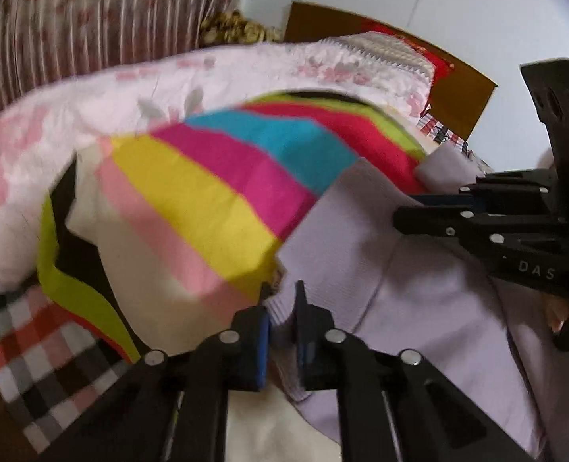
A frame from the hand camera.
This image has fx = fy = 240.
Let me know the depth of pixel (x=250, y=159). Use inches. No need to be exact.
6 inches
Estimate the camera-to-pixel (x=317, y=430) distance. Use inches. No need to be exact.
3 inches
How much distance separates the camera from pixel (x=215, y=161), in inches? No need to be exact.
6 inches
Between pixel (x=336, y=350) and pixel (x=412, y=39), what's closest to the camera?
pixel (x=336, y=350)
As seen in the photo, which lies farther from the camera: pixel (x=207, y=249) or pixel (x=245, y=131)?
pixel (x=245, y=131)
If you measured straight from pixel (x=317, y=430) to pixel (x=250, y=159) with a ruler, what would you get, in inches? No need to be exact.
6 inches
